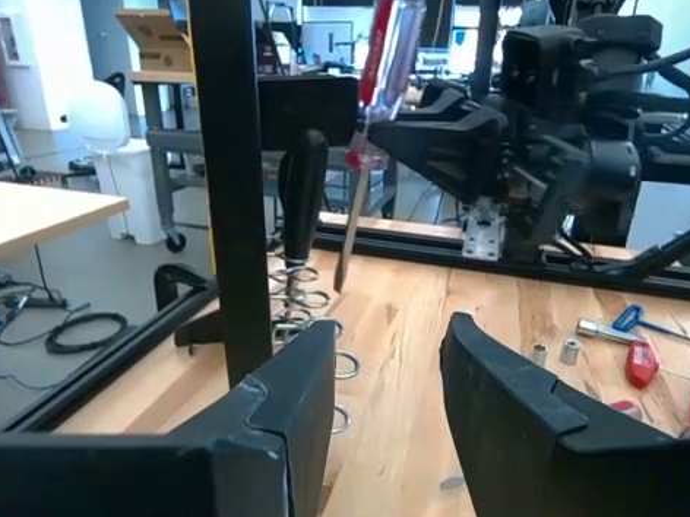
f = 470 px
Is the spot at (351,295) at a shallower depth than the spot at (287,497)?
[A] Yes
[B] No
Answer:
[B] No
How far from the camera would you say the spot at (21,335) is?
[A] 368.0 centimetres
[B] 1320.2 centimetres
[C] 194.3 centimetres
[D] 697.0 centimetres
Answer:
[C] 194.3 centimetres
Between the spot at (21,335) and the spot at (287,497), how far is it?
[A] 113.7 centimetres
[B] 474.4 centimetres
[C] 55.6 centimetres
[D] 232.2 centimetres
Answer:
[D] 232.2 centimetres
